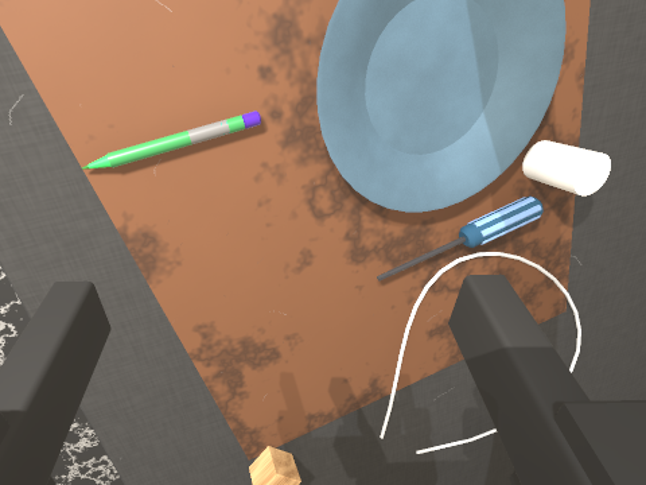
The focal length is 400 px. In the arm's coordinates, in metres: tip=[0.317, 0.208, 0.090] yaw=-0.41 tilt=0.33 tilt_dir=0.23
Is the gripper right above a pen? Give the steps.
Pen: pixel (176, 140)
Spot straight below the gripper: (201, 146)
Gap right in the picture ~ -0.014 m
Gap up in the picture ~ 0.007 m
Picture right, in the arm's axes = (cos(yaw), sin(yaw)) = (cos(-0.41), sin(-0.41)) = (0.917, -0.399)
Picture up, in the arm's axes = (-sin(yaw), cos(yaw)) = (0.399, 0.917)
Move = gap right * picture right + gap up * picture up = -0.014 * (0.917, -0.399) + 0.007 * (0.399, 0.917) = (-0.010, 0.012) m
New position = tip + move = (0.317, 0.208) + (-0.010, 0.012) = (0.307, 0.220) m
Length of the move = sqrt((-0.010)**2 + 0.012**2) = 0.016 m
Lined up (within 0.02 m)? 0.016 < 0.02, so yes
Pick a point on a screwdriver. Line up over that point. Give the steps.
Screwdriver: pixel (485, 229)
Spot straight below the gripper: (201, 146)
Gap right in the picture ~ 0.210 m
Gap up in the picture ~ -0.078 m
Picture right, in the arm's axes = (cos(yaw), sin(yaw)) = (cos(-0.41), sin(-0.41)) = (0.917, -0.399)
Picture up, in the arm's axes = (-sin(yaw), cos(yaw)) = (0.399, 0.917)
Move = gap right * picture right + gap up * picture up = 0.210 * (0.917, -0.399) + (-0.078) * (0.399, 0.917) = (0.161, -0.155) m
New position = tip + move = (0.317, 0.208) + (0.161, -0.155) = (0.478, 0.053) m
Length of the move = sqrt(0.161**2 + (-0.155)**2) = 0.223 m
Lined up already (within 0.02 m)? 0.223 >= 0.02, so no
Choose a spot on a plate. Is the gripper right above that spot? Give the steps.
Plate: pixel (435, 93)
Spot straight below the gripper: (201, 146)
Gap right in the picture ~ 0.158 m
Gap up in the picture ~ 0.024 m
Picture right, in the arm's axes = (cos(yaw), sin(yaw)) = (cos(-0.41), sin(-0.41)) = (0.917, -0.399)
Picture up, in the arm's axes = (-sin(yaw), cos(yaw)) = (0.399, 0.917)
Move = gap right * picture right + gap up * picture up = 0.158 * (0.917, -0.399) + 0.024 * (0.399, 0.917) = (0.154, -0.041) m
New position = tip + move = (0.317, 0.208) + (0.154, -0.041) = (0.471, 0.167) m
Length of the move = sqrt(0.154**2 + (-0.041)**2) = 0.159 m
Lined up (within 0.02 m)? 0.159 >= 0.02, so no
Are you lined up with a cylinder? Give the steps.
Cylinder: pixel (567, 167)
Spot straight below the gripper: (201, 146)
Gap right in the picture ~ 0.250 m
Gap up in the picture ~ -0.026 m
Picture right, in the arm's axes = (cos(yaw), sin(yaw)) = (cos(-0.41), sin(-0.41)) = (0.917, -0.399)
Picture up, in the arm's axes = (-sin(yaw), cos(yaw)) = (0.399, 0.917)
Move = gap right * picture right + gap up * picture up = 0.250 * (0.917, -0.399) + (-0.026) * (0.399, 0.917) = (0.219, -0.124) m
New position = tip + move = (0.317, 0.208) + (0.219, -0.124) = (0.536, 0.084) m
Length of the move = sqrt(0.219**2 + (-0.124)**2) = 0.252 m
Lined up (within 0.02 m)? 0.252 >= 0.02, so no
